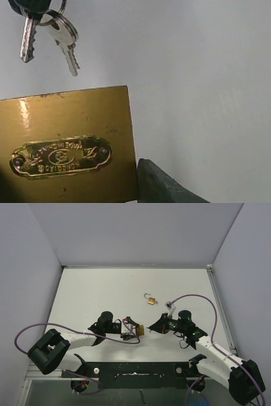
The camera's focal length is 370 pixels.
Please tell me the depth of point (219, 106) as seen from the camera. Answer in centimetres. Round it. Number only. 26
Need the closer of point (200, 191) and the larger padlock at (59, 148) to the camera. larger padlock at (59, 148)
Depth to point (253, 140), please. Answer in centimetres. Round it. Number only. 25
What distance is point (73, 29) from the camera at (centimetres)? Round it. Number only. 16
